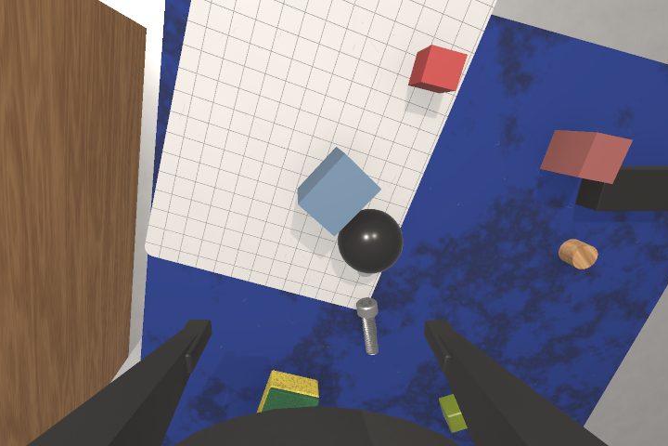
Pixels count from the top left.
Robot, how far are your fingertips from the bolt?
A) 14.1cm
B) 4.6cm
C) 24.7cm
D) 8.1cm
C) 24.7cm
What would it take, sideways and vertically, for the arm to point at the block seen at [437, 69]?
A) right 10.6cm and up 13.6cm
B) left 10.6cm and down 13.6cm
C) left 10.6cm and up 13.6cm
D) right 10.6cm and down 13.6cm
A) right 10.6cm and up 13.6cm
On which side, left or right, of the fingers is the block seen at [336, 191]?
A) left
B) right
B) right
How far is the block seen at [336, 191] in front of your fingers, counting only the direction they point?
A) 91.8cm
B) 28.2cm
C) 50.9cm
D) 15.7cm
D) 15.7cm
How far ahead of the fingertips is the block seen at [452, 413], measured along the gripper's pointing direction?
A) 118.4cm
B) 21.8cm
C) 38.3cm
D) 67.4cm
B) 21.8cm
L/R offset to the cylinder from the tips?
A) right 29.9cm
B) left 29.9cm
A) right 29.9cm
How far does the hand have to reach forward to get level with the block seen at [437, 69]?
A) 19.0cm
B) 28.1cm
A) 19.0cm
